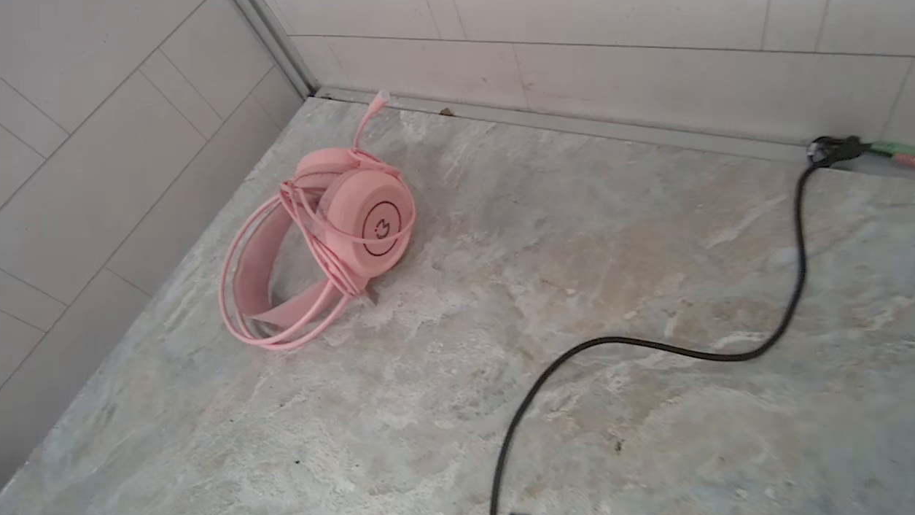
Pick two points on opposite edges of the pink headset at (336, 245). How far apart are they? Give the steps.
True size ≈ 14.3 cm
Opposite edges: (281, 185), (371, 283)
Apparent size = √((371 − 281)² + (283 − 185)²) = 133 px
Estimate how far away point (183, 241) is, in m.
0.724
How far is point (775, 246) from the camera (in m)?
0.391
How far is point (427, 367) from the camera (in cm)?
44.7
